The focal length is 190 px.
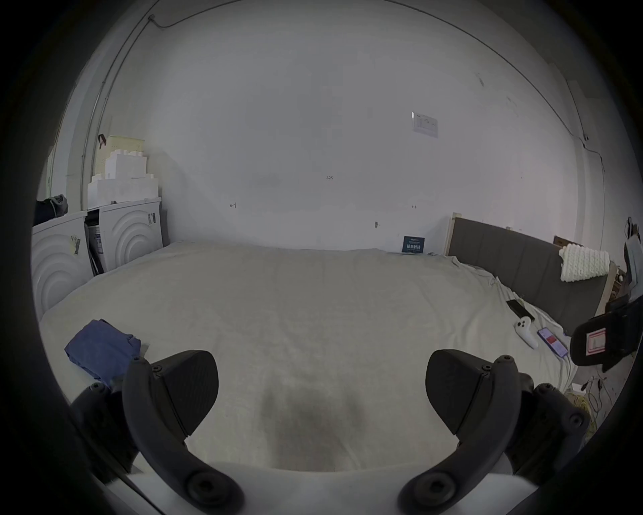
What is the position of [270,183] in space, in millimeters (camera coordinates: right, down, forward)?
(-333, -481, 1143)

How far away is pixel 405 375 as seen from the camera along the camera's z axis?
31.9 centimetres

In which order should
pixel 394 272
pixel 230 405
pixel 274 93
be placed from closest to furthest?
pixel 230 405
pixel 394 272
pixel 274 93

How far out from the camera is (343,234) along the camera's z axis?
1253mm

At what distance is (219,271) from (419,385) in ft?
2.601

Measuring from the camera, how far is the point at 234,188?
44.88 inches

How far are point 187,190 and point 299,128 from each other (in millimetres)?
919

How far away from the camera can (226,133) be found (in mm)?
1017

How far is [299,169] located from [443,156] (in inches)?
41.85

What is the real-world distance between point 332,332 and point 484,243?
3.344ft

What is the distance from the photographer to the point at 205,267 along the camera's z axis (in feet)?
2.436

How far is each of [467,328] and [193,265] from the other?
1094 mm

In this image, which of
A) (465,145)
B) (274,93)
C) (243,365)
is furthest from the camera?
(465,145)

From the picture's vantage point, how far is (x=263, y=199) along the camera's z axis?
3.839ft

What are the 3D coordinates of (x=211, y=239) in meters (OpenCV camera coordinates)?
(-0.808, -0.133, 1.234)

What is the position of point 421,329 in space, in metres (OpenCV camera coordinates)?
(0.275, 0.199, 0.458)

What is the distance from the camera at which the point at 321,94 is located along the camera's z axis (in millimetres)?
959

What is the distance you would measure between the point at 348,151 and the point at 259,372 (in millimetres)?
1231

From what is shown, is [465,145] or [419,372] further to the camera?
[465,145]

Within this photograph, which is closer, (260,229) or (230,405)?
(230,405)

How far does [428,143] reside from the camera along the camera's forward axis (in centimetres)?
106.2

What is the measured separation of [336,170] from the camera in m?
1.129

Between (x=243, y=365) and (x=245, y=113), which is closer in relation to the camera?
(x=243, y=365)
